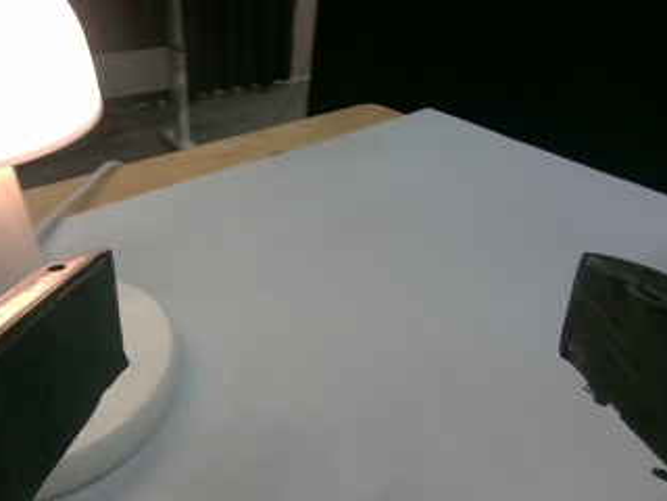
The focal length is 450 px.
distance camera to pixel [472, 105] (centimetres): 93.6
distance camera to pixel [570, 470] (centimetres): 22.4
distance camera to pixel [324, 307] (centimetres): 29.0
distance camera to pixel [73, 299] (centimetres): 7.4
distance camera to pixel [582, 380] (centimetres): 27.2
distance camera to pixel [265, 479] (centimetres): 19.7
